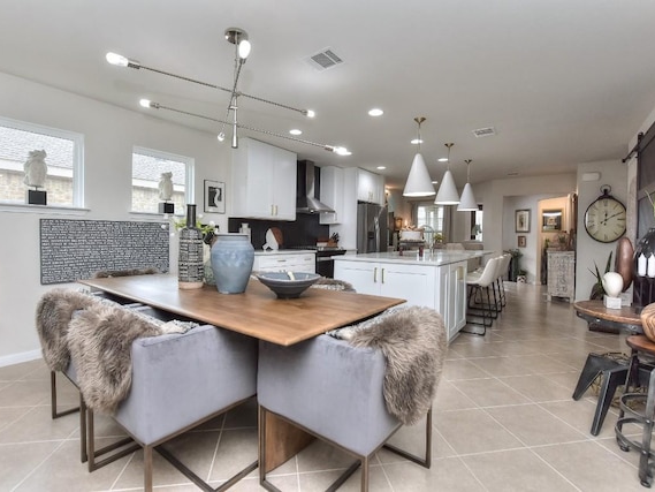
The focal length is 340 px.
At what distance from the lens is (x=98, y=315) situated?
4.44 feet

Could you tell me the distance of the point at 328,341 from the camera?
132 centimetres

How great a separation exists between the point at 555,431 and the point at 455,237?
25.7ft

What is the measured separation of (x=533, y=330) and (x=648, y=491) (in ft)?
9.76

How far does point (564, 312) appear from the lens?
5.31 m

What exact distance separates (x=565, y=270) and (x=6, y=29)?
772cm

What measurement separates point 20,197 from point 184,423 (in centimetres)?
297

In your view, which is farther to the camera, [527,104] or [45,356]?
[527,104]

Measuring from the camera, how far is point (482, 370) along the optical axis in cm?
298

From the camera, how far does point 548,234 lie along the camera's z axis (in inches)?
325

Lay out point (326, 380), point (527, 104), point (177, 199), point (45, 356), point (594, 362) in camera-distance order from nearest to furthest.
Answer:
point (326, 380)
point (45, 356)
point (594, 362)
point (527, 104)
point (177, 199)

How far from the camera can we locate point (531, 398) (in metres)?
2.48

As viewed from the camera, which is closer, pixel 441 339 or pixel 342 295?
pixel 441 339

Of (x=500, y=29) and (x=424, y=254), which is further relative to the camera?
(x=424, y=254)

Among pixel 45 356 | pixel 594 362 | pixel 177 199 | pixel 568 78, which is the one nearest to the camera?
pixel 45 356

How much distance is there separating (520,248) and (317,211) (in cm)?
579

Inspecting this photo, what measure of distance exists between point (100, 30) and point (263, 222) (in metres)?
3.43

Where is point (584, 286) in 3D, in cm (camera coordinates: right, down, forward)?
(436, 69, 583)

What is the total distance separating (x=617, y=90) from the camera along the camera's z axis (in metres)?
2.99

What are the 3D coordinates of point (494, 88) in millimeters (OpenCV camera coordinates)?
(1423, -1344, 2926)

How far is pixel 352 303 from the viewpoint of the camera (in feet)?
5.82

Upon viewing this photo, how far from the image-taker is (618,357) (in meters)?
2.85

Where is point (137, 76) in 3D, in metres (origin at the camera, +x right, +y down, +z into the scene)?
(-1.57, -1.40, 2.84)
